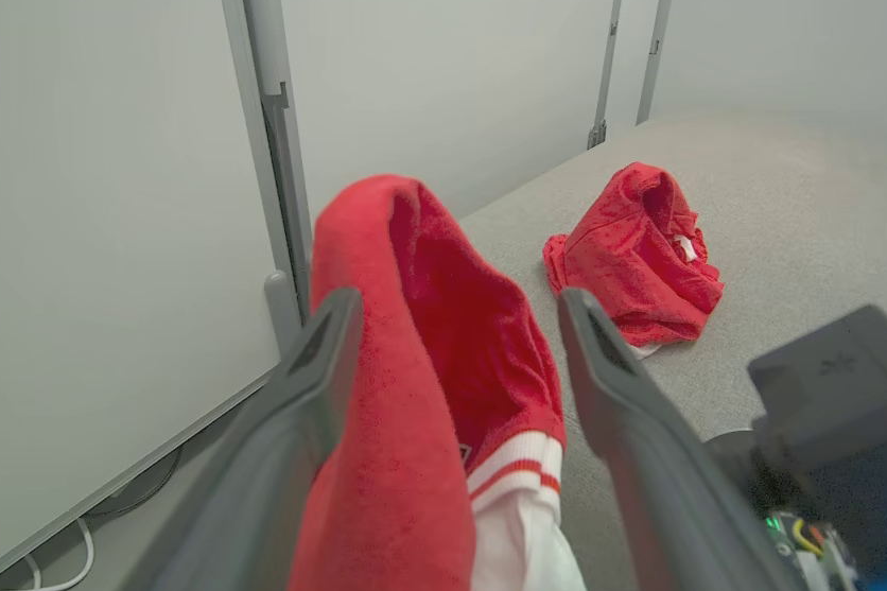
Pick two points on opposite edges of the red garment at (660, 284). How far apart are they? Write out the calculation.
Actual size: about 13.6 cm
Edges: (588, 210), (703, 327)
Size in pixels = sqrt((703 - 588)^2 + (327 - 210)^2) = 164 px
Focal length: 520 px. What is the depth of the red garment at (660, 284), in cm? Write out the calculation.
Depth = focal length * actual size / size in pixels = 520 * 13.6 / 164 = 43.1 cm
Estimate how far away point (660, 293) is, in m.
0.421
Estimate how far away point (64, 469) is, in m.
0.587
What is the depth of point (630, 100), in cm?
148.4
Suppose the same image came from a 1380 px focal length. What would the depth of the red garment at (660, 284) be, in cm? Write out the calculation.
Depth = focal length * actual size / size in pixels = 1380 * 13.6 / 164 = 114.4 cm
